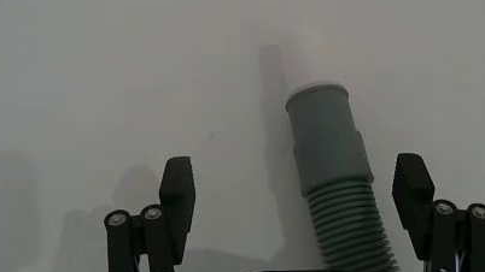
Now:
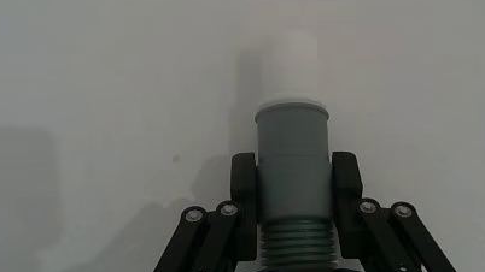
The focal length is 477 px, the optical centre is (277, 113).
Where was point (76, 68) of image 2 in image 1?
[122, 60]
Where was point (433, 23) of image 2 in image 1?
[440, 23]
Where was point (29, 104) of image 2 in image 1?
[80, 91]
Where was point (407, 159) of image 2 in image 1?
[418, 139]
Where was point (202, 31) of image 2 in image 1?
[234, 30]
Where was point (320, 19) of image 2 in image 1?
[339, 20]
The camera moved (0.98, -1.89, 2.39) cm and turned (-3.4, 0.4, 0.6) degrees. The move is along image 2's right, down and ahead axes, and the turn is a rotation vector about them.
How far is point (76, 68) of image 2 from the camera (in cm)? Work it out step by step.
Match in image 1: (122, 60)
Lens distortion: small
With the camera's turn undone = (122, 60) rotated by (3.4, -0.4, -0.6) degrees = (116, 33)
Shift in x = 116 - 76 = 40 px
Pixels from centre = 116 - 277 = -161 px
Depth = (focal length * move right - pixels from centre * move ahead) / shift = (477 * 0.98 - (-161) * 2.39) / 40 = (467.46 - (-384.79)) / 40 = 852.25 / 40 = 21.3 cm
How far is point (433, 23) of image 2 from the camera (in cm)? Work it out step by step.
Match in image 1: (440, 23)
Lens distortion: small
With the camera's turn undone = (440, 23) rotated by (3.4, -0.4, -0.6) degrees = (437, -8)
Shift in y = -8 - 23 = -31 px
Pixels from centre = -8 - 113 = -121 px
Depth = (focal length * move down - pixels from centre * move ahead) / shift = (477 * (-1.89) - (-121) * 2.39) / (-31) = (-901.53 - (-289.19)) / (-31) = -612.34 / (-31) = 19.8 cm
